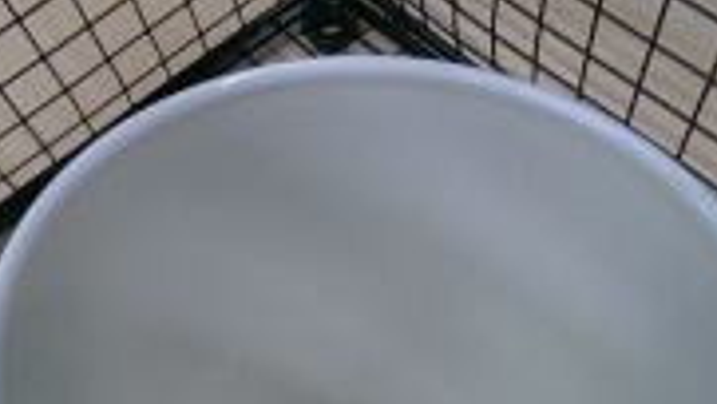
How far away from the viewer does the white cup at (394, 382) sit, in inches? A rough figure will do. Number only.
4
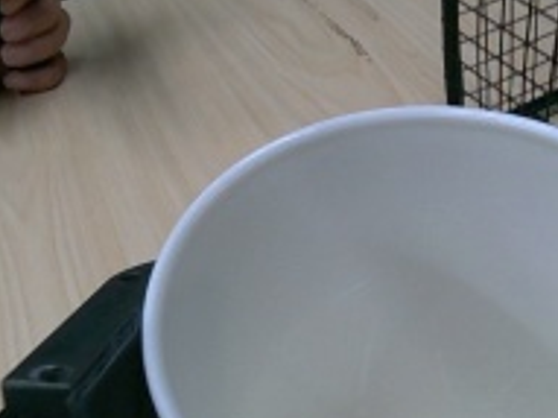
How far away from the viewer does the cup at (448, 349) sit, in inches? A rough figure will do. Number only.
4
